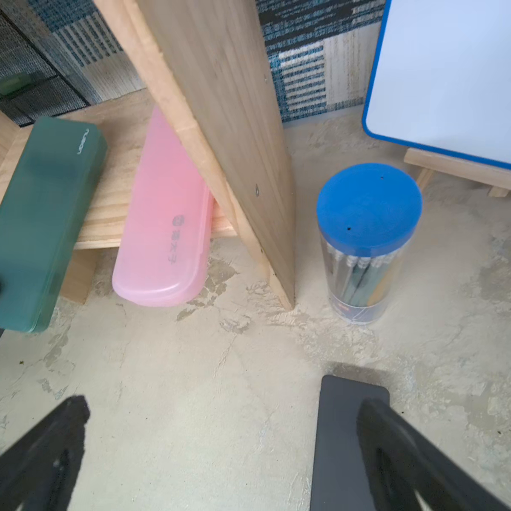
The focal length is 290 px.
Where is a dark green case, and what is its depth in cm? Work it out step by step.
Pixel: (26, 254)
Endpoints: (0, 327), (72, 121)
Size in the image = sqrt((72 - 0)^2 + (327 - 121)^2) = 218 px
Physical size ≈ 20.8 cm
Distance = focal length * physical size / size in the image = 290 * 20.8 / 218 = 27.7 cm
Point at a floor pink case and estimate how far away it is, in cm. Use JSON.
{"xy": [159, 272], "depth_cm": 21.0}
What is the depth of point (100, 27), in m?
0.48
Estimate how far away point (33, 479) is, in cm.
7.1
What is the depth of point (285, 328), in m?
0.39
